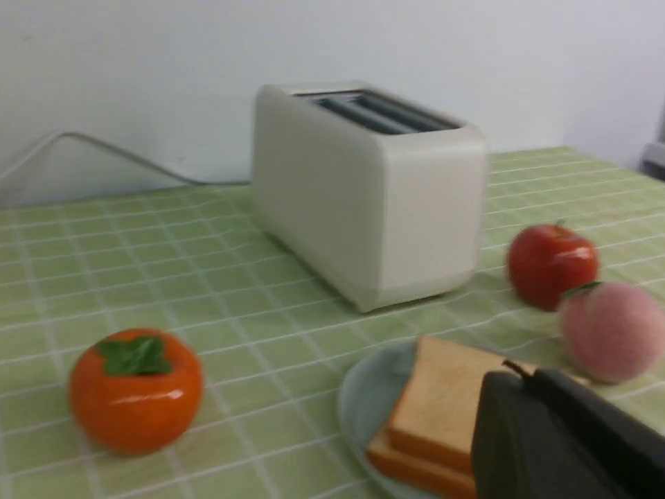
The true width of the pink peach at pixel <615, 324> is 7cm.
